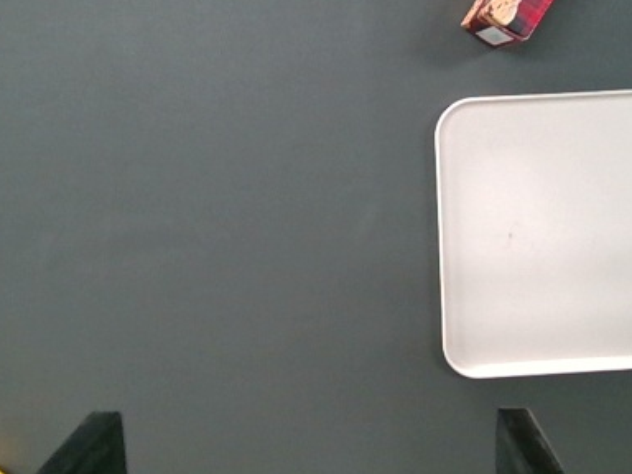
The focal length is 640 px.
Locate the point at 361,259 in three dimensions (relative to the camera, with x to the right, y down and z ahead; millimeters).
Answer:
(43, 20, 597)

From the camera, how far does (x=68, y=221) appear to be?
1.986 ft

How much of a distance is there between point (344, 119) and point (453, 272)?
174mm

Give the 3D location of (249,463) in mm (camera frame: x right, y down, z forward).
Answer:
(-64, 222, 641)

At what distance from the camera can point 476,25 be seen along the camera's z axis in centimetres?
51.7

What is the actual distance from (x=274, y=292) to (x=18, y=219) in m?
0.25

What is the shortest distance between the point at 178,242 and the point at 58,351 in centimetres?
16.0

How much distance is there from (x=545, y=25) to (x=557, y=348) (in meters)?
0.30

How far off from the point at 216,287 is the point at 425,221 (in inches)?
8.07

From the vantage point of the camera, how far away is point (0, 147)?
59.6 centimetres

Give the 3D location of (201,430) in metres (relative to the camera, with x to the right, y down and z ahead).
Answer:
(-0.110, 0.188, 0.637)

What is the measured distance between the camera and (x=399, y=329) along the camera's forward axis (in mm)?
607

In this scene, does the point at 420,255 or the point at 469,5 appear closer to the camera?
the point at 469,5

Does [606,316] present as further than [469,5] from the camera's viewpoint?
Yes

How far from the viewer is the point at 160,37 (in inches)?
22.40

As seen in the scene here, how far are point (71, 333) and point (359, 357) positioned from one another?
27.6cm

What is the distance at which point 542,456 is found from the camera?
4.74 inches

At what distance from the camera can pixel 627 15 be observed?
0.54m

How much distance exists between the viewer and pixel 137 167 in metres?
0.59

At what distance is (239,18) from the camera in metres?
0.56

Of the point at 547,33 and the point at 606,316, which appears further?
the point at 606,316
